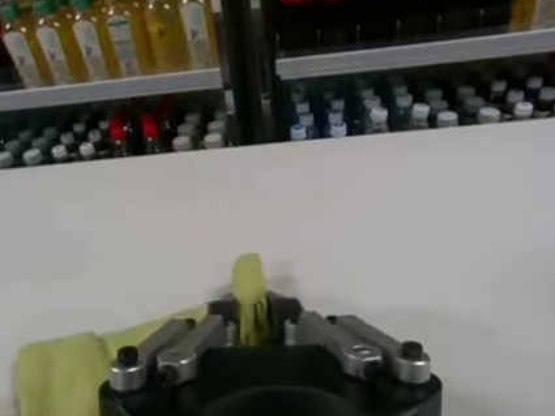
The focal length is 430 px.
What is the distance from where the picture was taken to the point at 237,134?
2.685 ft

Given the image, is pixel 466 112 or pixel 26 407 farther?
pixel 466 112

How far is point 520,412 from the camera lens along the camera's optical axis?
0.176 m

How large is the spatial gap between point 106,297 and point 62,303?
27 millimetres

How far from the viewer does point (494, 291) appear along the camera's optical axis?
0.229 meters

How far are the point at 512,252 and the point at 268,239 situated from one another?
0.140 m

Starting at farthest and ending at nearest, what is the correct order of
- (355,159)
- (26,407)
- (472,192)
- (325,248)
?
(355,159) → (472,192) → (325,248) → (26,407)

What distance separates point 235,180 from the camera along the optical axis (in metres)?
0.336

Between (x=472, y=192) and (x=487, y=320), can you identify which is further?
(x=472, y=192)

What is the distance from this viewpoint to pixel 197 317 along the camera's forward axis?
23.6 cm

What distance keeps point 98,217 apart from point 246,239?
4.60 inches

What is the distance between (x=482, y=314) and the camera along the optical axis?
0.217 meters

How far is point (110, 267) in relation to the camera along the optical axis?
0.871ft

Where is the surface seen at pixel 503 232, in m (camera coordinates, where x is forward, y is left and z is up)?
(0.265, -0.133, -0.015)

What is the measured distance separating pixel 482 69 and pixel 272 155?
2.871 feet

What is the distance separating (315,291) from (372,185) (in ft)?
0.361

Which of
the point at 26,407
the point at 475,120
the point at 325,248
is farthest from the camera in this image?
the point at 475,120

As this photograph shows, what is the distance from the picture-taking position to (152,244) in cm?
28.0

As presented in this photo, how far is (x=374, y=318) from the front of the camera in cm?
21.9

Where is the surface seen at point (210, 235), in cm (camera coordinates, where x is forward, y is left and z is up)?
(28.4, 4.5, -1.8)

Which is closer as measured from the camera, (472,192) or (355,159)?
(472,192)

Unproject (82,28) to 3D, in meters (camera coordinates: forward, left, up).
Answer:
(0.805, 0.374, 0.345)

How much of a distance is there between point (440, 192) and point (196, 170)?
185mm
